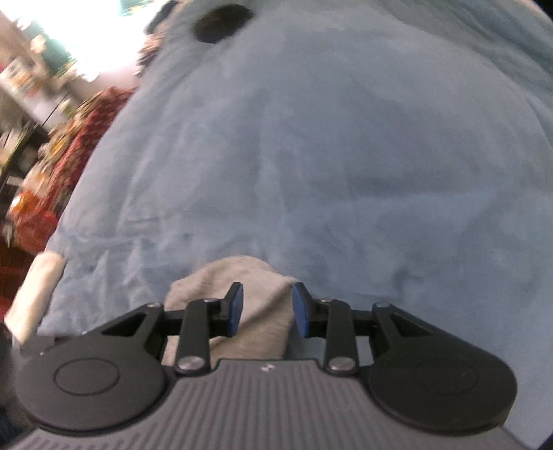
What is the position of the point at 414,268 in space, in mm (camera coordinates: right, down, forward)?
(115, 29, 176)

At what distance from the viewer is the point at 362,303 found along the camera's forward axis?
0.610 ft

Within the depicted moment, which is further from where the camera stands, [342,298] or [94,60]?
[94,60]

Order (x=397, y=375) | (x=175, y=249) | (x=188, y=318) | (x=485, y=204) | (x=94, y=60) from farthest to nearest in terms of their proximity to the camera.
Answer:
(x=94, y=60) → (x=175, y=249) → (x=485, y=204) → (x=188, y=318) → (x=397, y=375)

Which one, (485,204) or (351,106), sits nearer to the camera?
(485,204)

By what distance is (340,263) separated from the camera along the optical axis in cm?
21.2

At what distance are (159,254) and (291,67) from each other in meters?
0.37

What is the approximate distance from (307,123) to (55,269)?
56.4 cm

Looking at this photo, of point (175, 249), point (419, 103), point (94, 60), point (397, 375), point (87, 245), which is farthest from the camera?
point (94, 60)

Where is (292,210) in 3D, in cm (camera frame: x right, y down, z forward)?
(2.8, -2.1, 26.3)

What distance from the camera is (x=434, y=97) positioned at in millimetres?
226

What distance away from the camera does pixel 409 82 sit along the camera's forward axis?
25.1cm

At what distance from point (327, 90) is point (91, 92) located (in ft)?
10.37

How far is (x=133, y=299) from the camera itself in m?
0.31

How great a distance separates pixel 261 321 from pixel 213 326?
7.9 cm

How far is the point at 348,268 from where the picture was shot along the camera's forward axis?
0.21m

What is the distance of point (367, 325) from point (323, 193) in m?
0.19

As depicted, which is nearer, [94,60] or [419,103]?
[419,103]

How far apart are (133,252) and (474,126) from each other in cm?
48.1

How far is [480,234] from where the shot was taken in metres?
0.16

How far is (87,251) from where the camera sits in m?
0.42

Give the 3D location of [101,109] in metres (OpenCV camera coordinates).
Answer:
(-1.082, -0.802, 1.326)

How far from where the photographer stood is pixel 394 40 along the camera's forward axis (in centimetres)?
29.4
